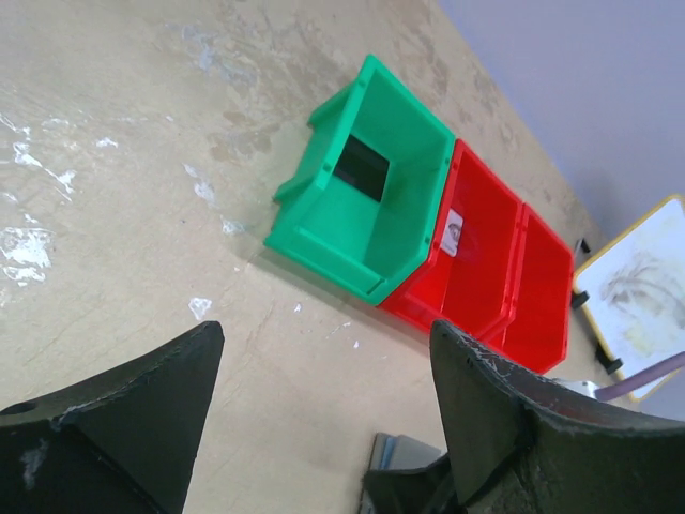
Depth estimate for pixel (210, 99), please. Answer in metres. 0.344
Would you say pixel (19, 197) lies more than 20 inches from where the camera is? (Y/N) N
